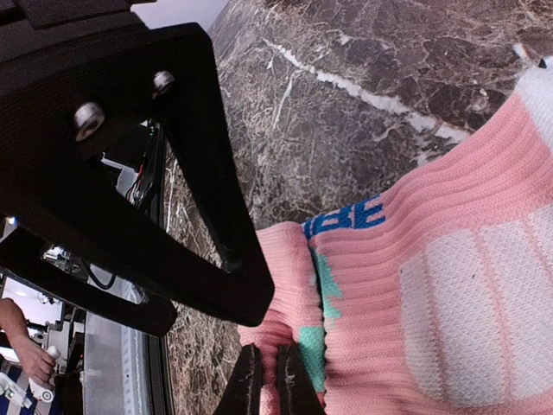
Operator: what's the real distance the spot at 195,140 to the spot at 171,306
I need it in m. Use a full sentence.
Robot: The distance from the spot at 195,140 to the spot at 171,306 is 0.079 m.
Operator: What's the camera depth reading for the spot at 237,195 (m)? Use a full sentence.
Robot: Measured from the camera, the spot at 237,195 is 0.075 m away.
Operator: Measure the spot at 435,280 to the spot at 447,66, straight line. I need it in m. Use a full sentence.
Robot: Measured in 3D, the distance from the spot at 435,280 to the spot at 447,66 is 0.079 m.
Operator: From the camera, how far is the spot at 195,140 (m)? Use a full sentence.
Robot: The spot at 195,140 sits 0.071 m from the camera.
